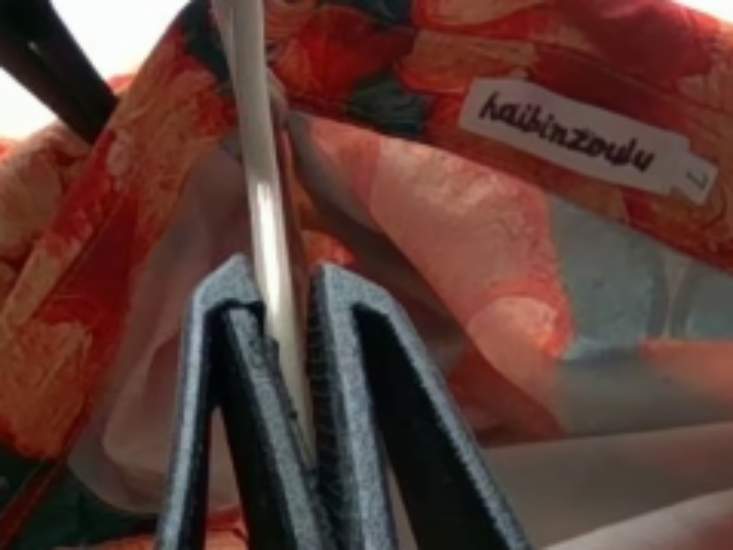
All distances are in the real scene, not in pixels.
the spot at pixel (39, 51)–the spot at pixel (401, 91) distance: 10 centimeters
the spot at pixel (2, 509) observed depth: 26 centimeters
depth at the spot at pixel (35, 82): 30 centimeters
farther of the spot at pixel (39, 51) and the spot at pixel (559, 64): the spot at pixel (39, 51)
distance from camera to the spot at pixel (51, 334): 26 centimeters
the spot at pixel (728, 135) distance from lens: 25 centimeters
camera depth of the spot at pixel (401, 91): 25 centimeters
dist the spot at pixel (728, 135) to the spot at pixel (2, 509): 17 centimeters
